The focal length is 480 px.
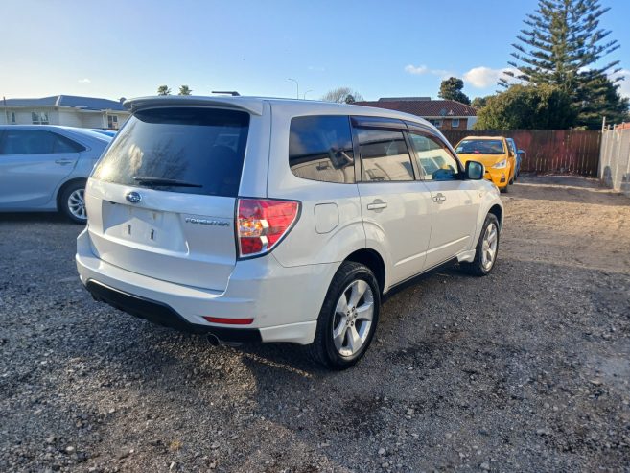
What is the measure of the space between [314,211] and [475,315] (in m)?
2.41

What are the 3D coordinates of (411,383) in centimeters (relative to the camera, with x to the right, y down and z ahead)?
(67, 102, 336)

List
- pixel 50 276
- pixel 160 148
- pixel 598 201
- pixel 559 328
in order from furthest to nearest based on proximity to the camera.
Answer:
pixel 598 201
pixel 50 276
pixel 559 328
pixel 160 148

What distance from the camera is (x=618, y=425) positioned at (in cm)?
288

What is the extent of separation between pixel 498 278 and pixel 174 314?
13.7 ft

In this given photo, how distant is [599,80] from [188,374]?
46.1 metres

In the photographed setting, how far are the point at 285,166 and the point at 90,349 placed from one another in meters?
2.13

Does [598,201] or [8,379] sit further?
[598,201]

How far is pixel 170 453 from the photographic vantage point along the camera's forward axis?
2590mm

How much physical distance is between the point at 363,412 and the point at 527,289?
3.17 meters

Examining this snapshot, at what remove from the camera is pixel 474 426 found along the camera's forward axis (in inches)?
114

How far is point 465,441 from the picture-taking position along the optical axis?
274 cm

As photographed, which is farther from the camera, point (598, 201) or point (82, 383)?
point (598, 201)

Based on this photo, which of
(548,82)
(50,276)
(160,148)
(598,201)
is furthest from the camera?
(548,82)

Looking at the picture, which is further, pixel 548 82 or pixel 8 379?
pixel 548 82

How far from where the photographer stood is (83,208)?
317 inches

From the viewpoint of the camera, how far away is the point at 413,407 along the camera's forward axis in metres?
3.07

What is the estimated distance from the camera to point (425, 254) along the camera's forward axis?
4.36m

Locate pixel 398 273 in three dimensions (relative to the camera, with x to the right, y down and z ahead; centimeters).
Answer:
(69, 31, 400)

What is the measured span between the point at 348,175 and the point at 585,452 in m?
2.19

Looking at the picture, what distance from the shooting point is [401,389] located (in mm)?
3281

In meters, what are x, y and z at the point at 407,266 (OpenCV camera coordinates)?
(0.78, 0.25, 4.10)

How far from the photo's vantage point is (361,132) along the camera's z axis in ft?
12.1
